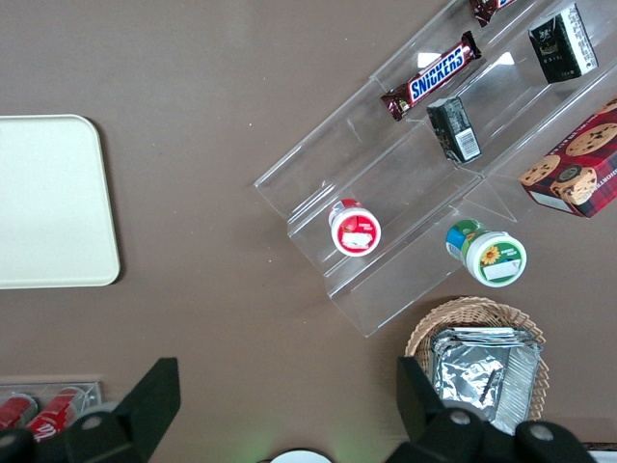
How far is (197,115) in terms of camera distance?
1.797ft

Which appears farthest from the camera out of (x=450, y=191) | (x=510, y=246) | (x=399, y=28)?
(x=450, y=191)

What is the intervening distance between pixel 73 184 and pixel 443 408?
617 millimetres

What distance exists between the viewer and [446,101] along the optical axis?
0.422 meters

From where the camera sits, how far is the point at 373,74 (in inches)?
21.15

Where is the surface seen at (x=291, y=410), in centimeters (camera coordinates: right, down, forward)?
(-4.0, 32.2, 68.0)

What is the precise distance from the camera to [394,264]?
1.861 feet

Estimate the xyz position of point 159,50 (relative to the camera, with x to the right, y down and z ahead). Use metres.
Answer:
(-0.211, -0.243, 0.524)

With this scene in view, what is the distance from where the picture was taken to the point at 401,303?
1.792 feet

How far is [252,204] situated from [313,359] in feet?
0.940

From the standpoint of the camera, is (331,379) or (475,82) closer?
(475,82)

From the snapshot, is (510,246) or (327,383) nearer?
(510,246)

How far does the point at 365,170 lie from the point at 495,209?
0.625 feet

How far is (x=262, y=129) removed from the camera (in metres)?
0.556

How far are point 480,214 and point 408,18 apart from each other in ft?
0.942

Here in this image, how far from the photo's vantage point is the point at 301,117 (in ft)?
1.816

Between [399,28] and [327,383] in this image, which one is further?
[327,383]

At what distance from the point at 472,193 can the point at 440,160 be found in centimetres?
7.0

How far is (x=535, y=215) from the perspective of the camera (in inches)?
23.69

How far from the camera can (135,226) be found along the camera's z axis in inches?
23.22

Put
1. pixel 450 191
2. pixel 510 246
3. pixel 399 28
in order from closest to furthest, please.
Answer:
pixel 510 246 < pixel 399 28 < pixel 450 191

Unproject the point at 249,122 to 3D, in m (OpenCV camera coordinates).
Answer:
(-0.094, -0.153, 0.553)

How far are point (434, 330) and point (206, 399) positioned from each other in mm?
409
